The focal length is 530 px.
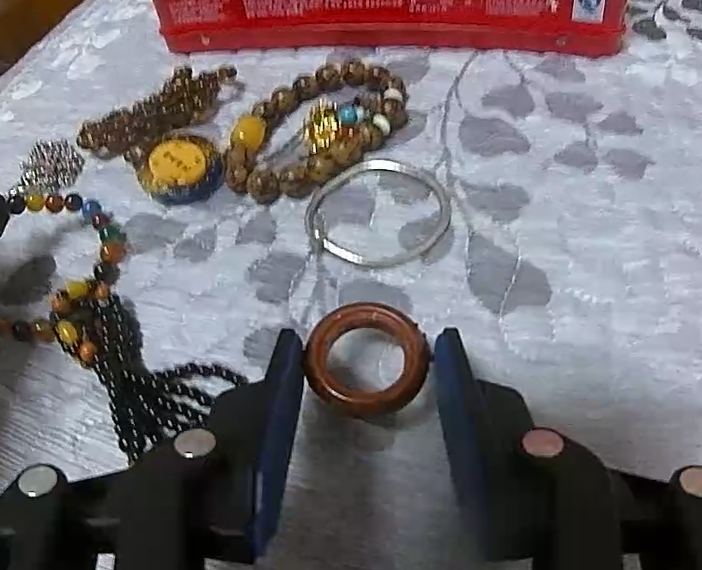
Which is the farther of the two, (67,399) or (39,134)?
(39,134)

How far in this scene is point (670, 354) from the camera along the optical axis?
0.131 meters

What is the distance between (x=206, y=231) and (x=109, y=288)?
0.133 feet

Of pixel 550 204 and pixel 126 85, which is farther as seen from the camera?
pixel 126 85

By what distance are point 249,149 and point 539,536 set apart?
0.552 feet

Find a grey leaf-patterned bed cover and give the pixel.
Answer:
[669,206]

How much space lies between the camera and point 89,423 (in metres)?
0.143

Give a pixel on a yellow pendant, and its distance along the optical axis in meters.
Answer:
(179,167), 0.191 meters

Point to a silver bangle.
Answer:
(378, 209)

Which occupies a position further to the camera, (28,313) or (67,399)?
(28,313)

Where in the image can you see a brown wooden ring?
(363, 359)

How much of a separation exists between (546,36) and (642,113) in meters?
0.058

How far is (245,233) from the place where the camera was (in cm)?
17.8

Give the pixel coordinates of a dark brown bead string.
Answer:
[160, 106]

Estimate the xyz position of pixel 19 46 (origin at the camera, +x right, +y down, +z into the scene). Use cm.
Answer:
(-118.8, -79.3, 145.2)

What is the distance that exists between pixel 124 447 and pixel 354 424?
6.3 cm

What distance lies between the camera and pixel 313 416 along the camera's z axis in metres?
0.138

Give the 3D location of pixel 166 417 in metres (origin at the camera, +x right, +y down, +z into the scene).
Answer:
(-0.050, 0.037, 0.136)

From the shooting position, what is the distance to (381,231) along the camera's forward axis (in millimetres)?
171

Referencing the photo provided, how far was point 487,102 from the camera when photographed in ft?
0.663

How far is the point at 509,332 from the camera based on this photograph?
0.474 ft

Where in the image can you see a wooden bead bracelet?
(332, 133)

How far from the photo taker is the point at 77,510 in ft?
0.229
